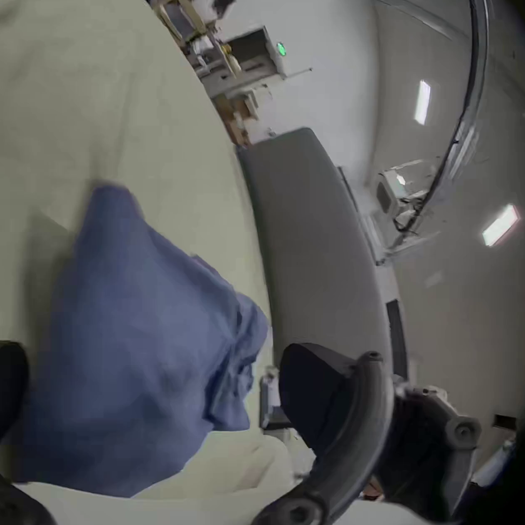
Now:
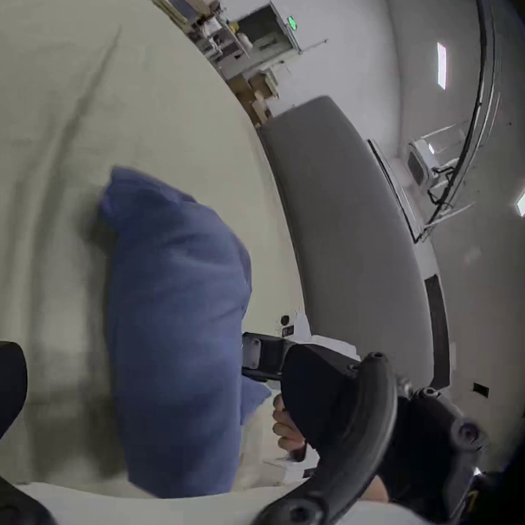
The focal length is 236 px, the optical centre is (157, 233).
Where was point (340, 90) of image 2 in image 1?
[317, 119]
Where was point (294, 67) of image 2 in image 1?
[276, 92]
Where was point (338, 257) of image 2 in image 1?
[304, 283]
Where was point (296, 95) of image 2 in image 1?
[275, 119]
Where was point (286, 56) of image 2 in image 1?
[270, 80]
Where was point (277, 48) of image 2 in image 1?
[262, 71]
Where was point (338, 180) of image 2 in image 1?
[310, 211]
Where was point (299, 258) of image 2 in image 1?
[267, 281]
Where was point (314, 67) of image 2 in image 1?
[295, 94]
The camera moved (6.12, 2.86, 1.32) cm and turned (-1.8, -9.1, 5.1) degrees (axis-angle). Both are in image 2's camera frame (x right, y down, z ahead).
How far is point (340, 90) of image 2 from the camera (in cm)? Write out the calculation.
Same point in image 1: (317, 119)
Lens distortion: too large to triangulate
Depth ≈ 482.1 cm
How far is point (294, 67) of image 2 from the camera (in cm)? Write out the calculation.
Same point in image 1: (276, 92)
Lens distortion: too large to triangulate
Depth ≈ 457.2 cm
